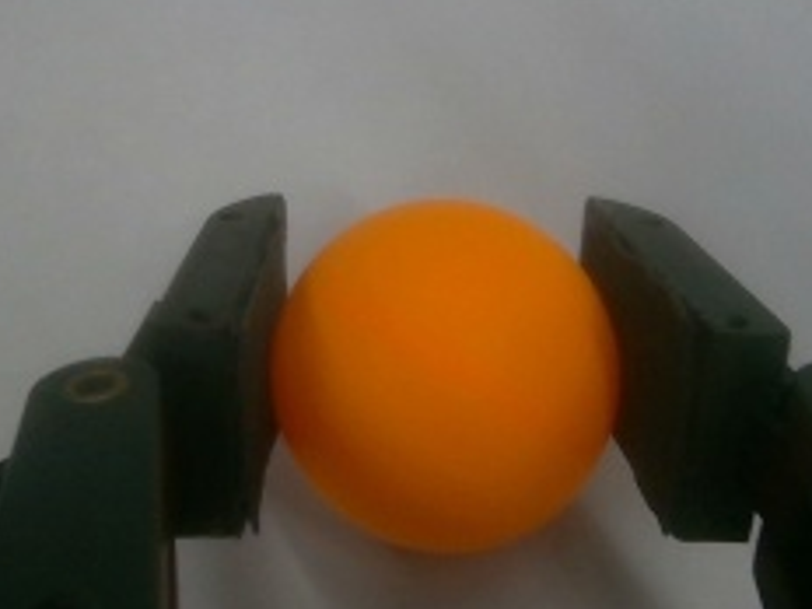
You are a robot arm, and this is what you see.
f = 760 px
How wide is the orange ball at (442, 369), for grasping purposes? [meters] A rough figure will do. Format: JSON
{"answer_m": 0.03}
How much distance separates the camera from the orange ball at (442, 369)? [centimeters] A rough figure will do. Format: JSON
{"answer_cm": 7}
